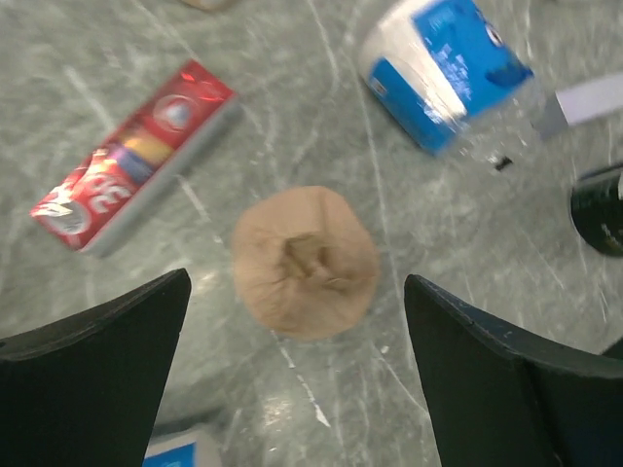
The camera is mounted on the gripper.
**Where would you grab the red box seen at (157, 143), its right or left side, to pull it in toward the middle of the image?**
right

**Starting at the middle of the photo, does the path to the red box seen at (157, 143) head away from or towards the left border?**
towards

